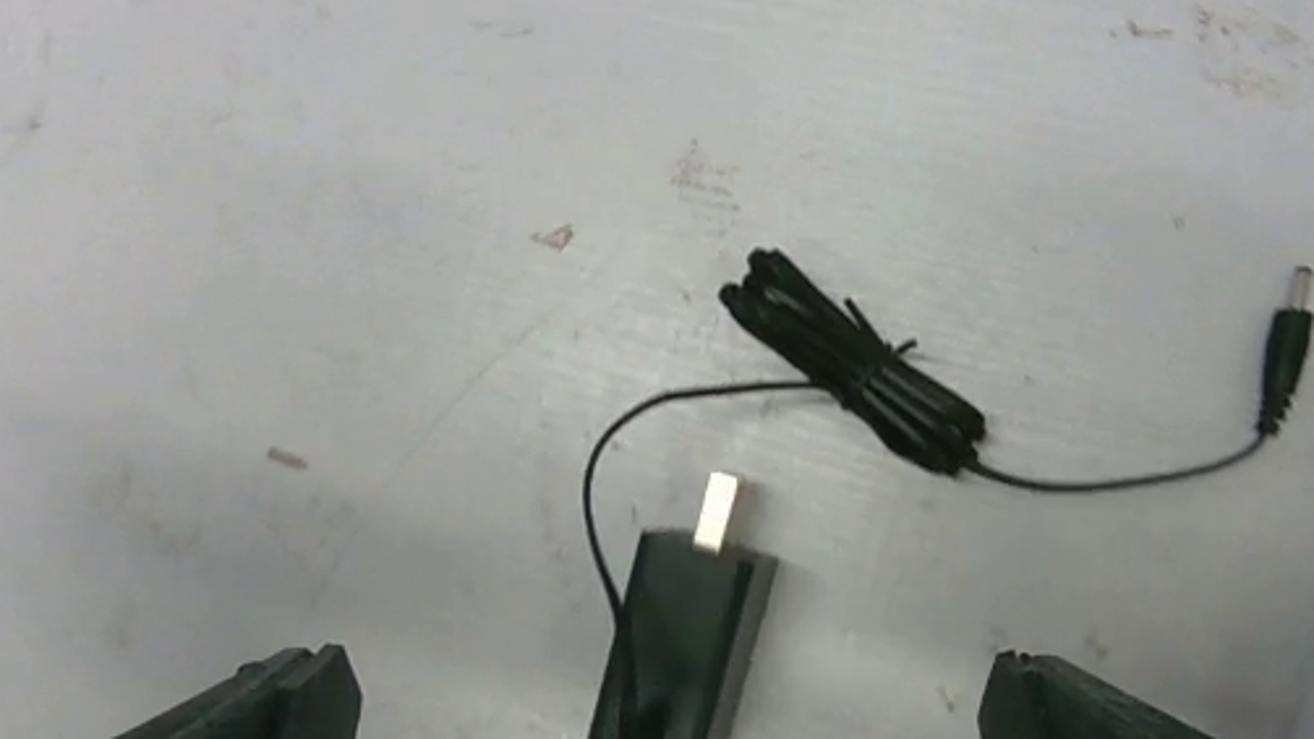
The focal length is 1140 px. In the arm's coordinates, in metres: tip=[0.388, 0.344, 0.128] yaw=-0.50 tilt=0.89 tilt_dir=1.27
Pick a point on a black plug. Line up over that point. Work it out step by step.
Black plug: at (698, 586)
Spot straight below the gripper: (797, 608)
Offset right in the image ≈ -0.015 m
Offset up in the image ≈ 0.007 m
Image right, in the arm's axes = (cos(yaw), sin(yaw)) = (cos(-0.50), sin(-0.50)) = (0.878, -0.479)
Image up, in the arm's axes = (-sin(yaw), cos(yaw)) = (0.479, 0.878)
Move = offset right × image right + offset up × image up = -0.015 × (0.878, -0.479) + 0.007 × (0.479, 0.878) = (-0.010, 0.013) m
New position = tip + move = (0.388, 0.344) + (-0.010, 0.013) = (0.378, 0.357) m
Distance to move = √((-0.010)² + 0.013²) = 0.016 m
Lined up before the move (within 0.02 m)? 0.016 < 0.02, so yes
